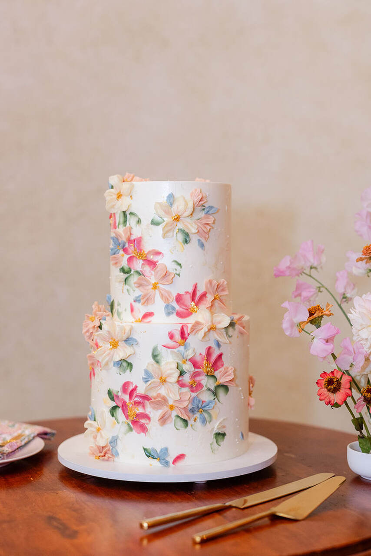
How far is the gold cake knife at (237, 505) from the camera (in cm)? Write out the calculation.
Edges: (140, 527), (333, 475)
Physical size across the view: about 27.2 cm
Apparent size = sqrt((333 - 140)^2 + (527 - 475)^2) = 200 px
Focal length: about 630 px
Depth = focal length * physical size / apparent size = 630 * 27.2 / 200 = 85.7 cm
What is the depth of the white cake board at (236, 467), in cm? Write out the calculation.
Edges: (57, 457), (276, 457)
Physical size across the view: about 34.0 cm
Apparent size = 276 - 57 = 219 px
Depth = focal length * physical size / apparent size = 630 * 34.0 / 219 = 97.8 cm
